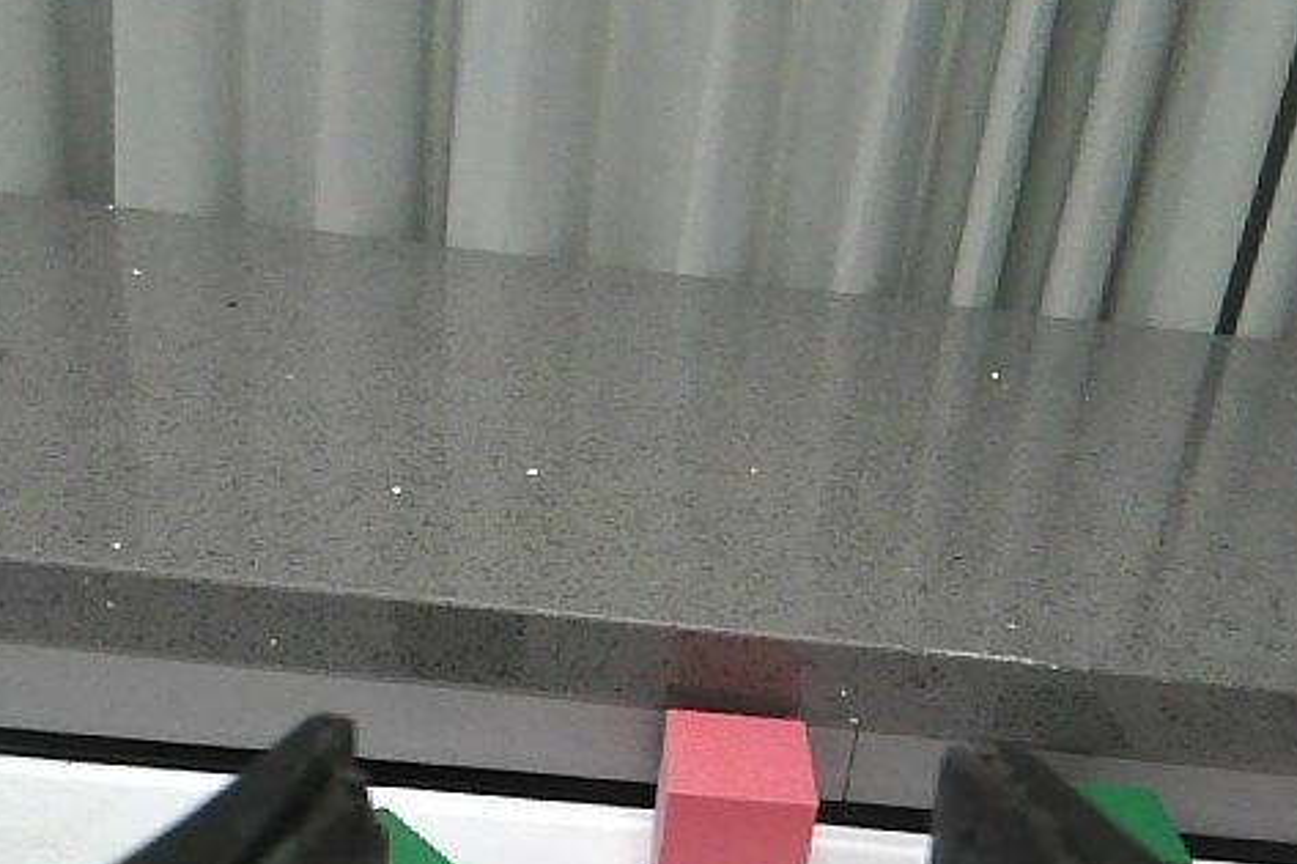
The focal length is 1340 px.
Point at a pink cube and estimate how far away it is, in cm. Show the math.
Pixel: (738, 802)
Edge pixels: (656, 811), (812, 824)
Apparent size = sqrt((812 - 656)^2 + (824 - 811)^2) = 157 px
Physical size ≈ 6.1 cm
Distance = focal length * physical size / apparent size = 1340 * 6.1 / 157 = 52.1 cm
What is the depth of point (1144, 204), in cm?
117.0
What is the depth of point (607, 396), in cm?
83.4
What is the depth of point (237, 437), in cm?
70.2
